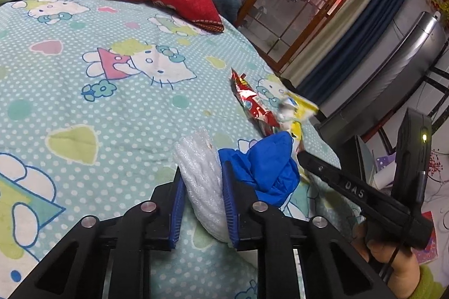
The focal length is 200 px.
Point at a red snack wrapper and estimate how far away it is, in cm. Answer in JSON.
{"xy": [259, 112], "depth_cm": 20.7}
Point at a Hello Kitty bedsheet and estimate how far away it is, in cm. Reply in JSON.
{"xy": [73, 96], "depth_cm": 12.6}
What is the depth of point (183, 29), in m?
0.29
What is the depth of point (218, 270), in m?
0.10
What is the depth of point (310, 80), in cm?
171.0
